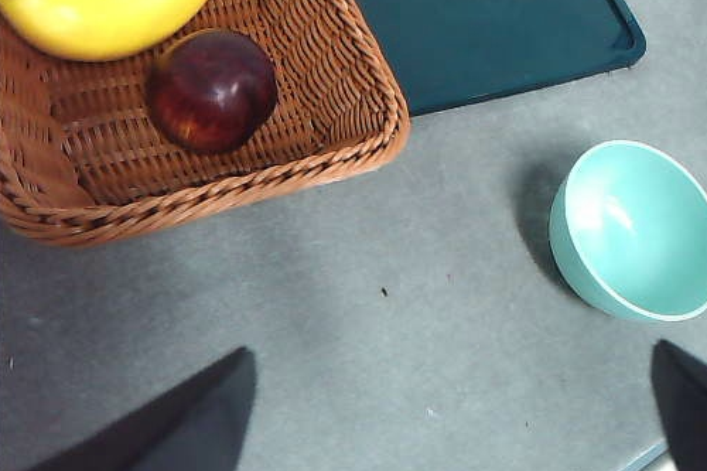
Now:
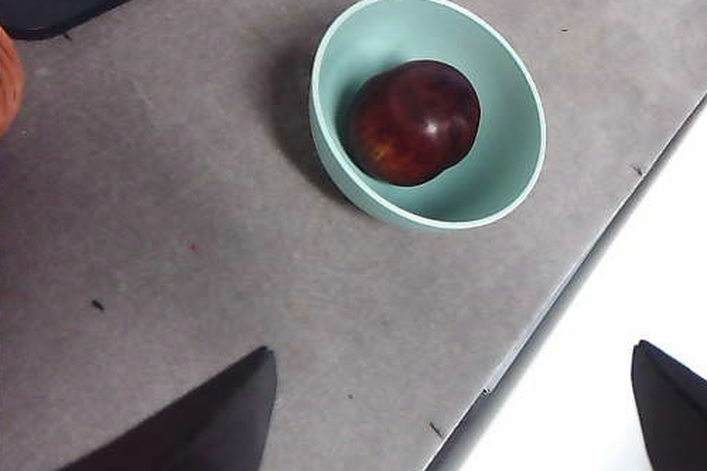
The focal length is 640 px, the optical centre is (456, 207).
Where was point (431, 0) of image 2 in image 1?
[654, 152]
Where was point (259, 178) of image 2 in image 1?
[500, 244]
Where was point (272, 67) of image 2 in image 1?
[525, 173]
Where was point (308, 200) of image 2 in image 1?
[529, 270]
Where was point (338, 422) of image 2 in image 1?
[514, 439]
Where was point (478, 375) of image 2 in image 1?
[625, 452]
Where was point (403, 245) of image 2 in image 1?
[588, 327]
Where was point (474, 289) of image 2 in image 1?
[636, 382]
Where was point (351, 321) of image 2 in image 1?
[539, 368]
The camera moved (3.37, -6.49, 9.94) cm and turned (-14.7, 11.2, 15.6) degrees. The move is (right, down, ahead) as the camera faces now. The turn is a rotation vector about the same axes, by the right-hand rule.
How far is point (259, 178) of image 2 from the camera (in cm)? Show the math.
Match in image 1: (500, 244)
Lens distortion: small
Without the rotation = (500, 244) rotated by (14.7, -11.2, -15.6) degrees = (361, 83)
Parallax in x = 361 - 259 = 102 px
Pixels from centre = 361 - 456 = -95 px
Depth = (focal length * move right - pixels from centre * move ahead) / parallax = (640 * 3.37 - (-95) * 9.94) / 102 = (2156.8 - (-944.3)) / 102 = 3101.1 / 102 = 30.4 cm
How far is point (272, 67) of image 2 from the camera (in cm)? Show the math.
Match in image 1: (525, 173)
Lens distortion: small
Without the rotation = (525, 173) rotated by (14.7, -11.2, -15.6) degrees = (365, 3)
Parallax in x = 365 - 272 = 93 px
Pixels from centre = 365 - 456 = -91 px
Depth = (focal length * move right - pixels from centre * move ahead) / parallax = (640 * 3.37 - (-91) * 9.94) / 93 = (2156.8 - (-904.54)) / 93 = 3061.34 / 93 = 32.9 cm
